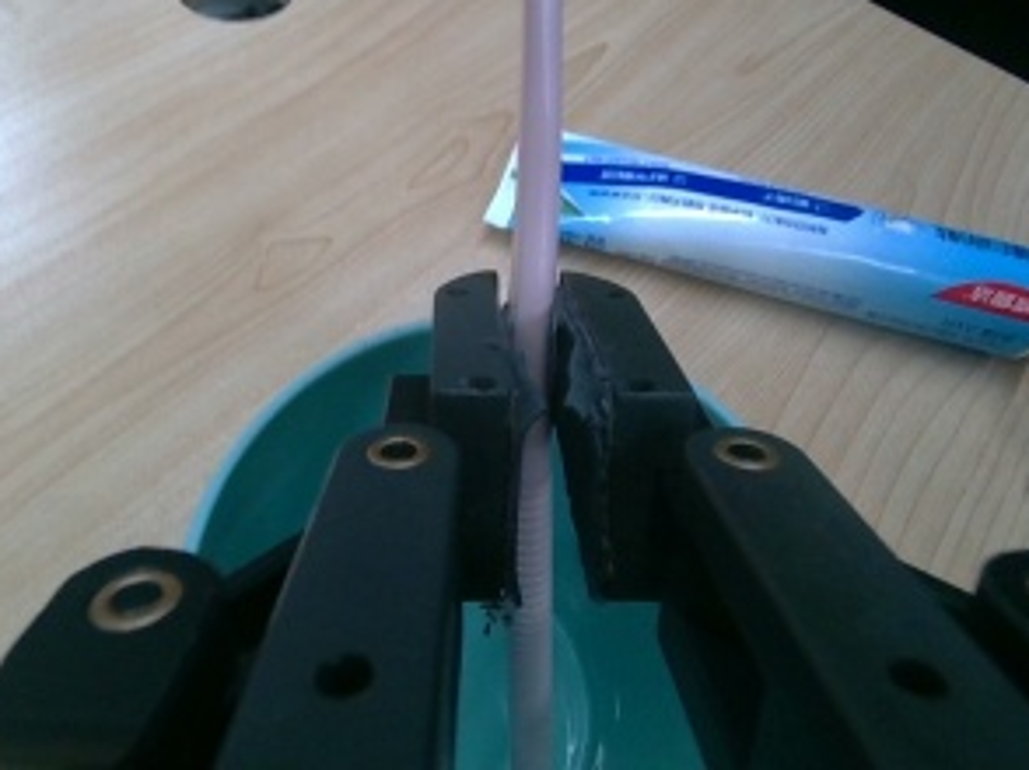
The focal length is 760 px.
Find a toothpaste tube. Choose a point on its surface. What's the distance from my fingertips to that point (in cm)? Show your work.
Where the fingertips would meet: pixel (547, 364), depth ≈ 11.2 cm
Toothpaste tube: pixel (803, 246), depth ≈ 25.0 cm
Forward = object depth − fingertip depth = 25.0 − 11.2 = 13.8 cm
Right of the fingertips ≈ 9.7 cm
Down from the fingertips ≈ -3.6 cm
Straight-line distance = √(forward² + right² + down²) = √(13.8² + 9.7² + (-3.6)²) = 17.2 cm
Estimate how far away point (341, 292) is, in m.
0.24
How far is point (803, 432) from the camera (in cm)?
24.0
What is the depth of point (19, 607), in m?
0.18
